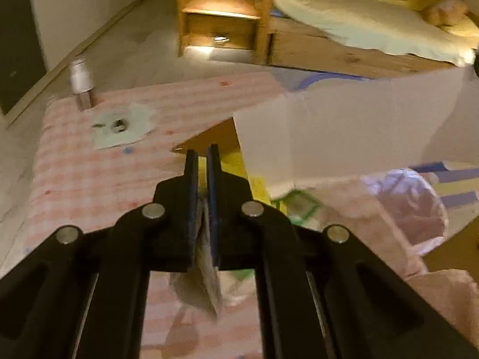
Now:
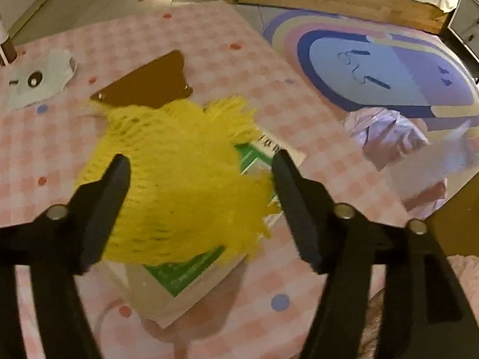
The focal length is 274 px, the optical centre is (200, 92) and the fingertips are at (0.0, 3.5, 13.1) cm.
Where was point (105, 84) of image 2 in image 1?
[185, 137]
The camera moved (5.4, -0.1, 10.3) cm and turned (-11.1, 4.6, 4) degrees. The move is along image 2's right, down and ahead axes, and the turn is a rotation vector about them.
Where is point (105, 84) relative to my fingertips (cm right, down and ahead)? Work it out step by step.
In image 1: (185, 137)
Lens distortion: small
With the camera's turn undone = (185, 137) rotated by (11.1, -4.6, -4) degrees = (164, 85)
Parallax in x = 164 − 105 = 59 px
Pixels from centre = 164 − 200 = -36 px
Depth = (focal length × move right − pixels from centre × move ahead) / parallax = (274 × 5.4 − (-36) × 10.3) / 59 = (1479.6 − (-370.8)) / 59 = 1850.4 / 59 = 31.4 cm
Right of the camera ≈ -11.4 cm
Down from the camera ≈ -1.0 cm
From the fingertips = (right, down, depth) − fingertips = (-11.4, -1.0, 31.4) − (0.0, 3.5, 13.1) = (-11.4, -4.5, 18.3) cm
Is that point where the fingertips would close? no
